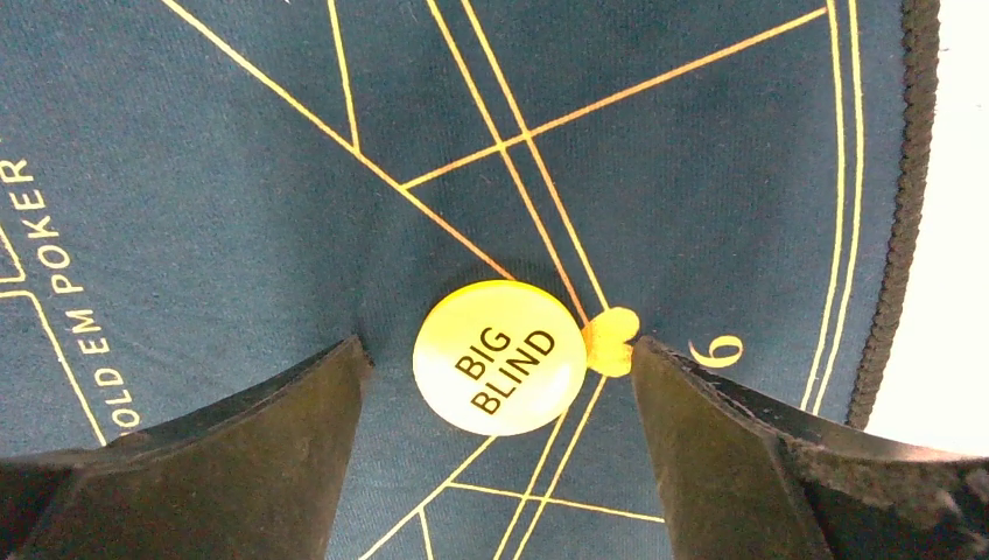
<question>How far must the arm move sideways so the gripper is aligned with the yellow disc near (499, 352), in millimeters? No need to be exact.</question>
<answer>1 millimeter to the right</answer>
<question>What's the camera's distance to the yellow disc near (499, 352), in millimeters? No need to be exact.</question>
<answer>around 145 millimeters</answer>
